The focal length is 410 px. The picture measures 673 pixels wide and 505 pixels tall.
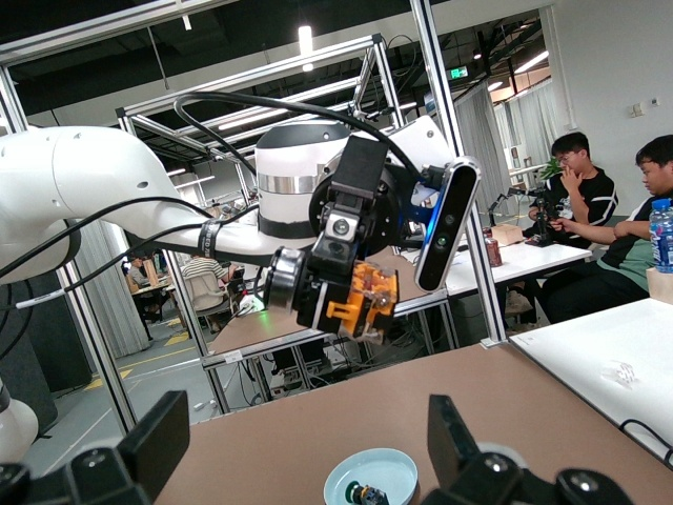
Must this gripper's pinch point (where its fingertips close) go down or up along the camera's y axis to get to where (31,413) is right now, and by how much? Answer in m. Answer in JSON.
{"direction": "down", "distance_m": 0.205}

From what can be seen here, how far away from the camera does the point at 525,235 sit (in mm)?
2460

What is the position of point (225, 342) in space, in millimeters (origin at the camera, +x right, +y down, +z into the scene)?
(-565, 439, 2025)

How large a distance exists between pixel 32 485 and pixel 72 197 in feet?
1.252

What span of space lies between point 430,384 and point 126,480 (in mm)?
1088

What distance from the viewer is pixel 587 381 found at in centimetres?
92.7

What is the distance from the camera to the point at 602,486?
0.305ft

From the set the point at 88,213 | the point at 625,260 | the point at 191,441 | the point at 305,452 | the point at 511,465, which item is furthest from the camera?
the point at 625,260

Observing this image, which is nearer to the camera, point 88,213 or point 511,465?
point 511,465

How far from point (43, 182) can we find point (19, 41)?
1.001m

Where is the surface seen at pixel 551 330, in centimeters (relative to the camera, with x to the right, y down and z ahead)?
(63.8, 23.0, 121.4)

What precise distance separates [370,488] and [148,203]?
625mm

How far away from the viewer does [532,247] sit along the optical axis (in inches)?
89.22

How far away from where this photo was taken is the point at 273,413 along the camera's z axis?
117.4cm

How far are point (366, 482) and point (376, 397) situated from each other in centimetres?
32.9

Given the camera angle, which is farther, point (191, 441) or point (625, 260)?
point (625, 260)

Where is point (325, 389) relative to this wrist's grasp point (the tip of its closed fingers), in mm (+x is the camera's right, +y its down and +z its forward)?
(-31, 356, 1085)

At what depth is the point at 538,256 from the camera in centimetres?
208.7

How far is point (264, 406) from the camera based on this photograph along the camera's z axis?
1.239 metres

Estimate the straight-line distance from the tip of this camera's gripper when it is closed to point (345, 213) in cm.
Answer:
16.4

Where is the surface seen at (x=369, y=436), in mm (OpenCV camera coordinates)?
(71, 424, 947)

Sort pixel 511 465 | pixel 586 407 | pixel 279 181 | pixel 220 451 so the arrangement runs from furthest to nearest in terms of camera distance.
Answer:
pixel 220 451, pixel 586 407, pixel 279 181, pixel 511 465

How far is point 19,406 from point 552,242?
2373 mm

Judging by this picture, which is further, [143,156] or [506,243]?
[506,243]

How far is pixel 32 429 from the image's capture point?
644mm

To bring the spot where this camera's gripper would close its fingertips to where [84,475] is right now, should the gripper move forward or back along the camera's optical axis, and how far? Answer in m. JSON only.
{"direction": "back", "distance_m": 0.064}

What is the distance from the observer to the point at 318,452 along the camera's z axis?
93.7cm
